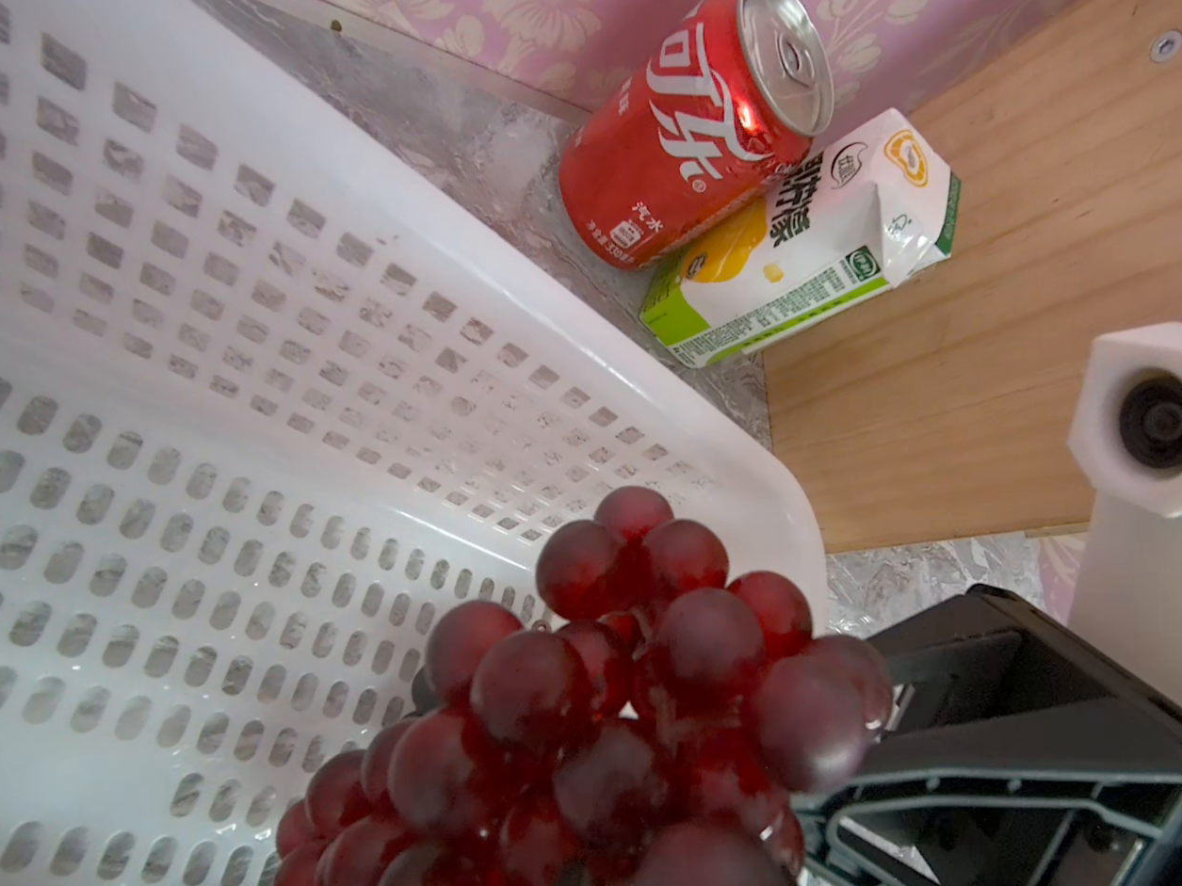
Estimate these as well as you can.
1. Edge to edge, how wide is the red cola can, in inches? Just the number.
2.4
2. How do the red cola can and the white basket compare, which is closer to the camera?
white basket
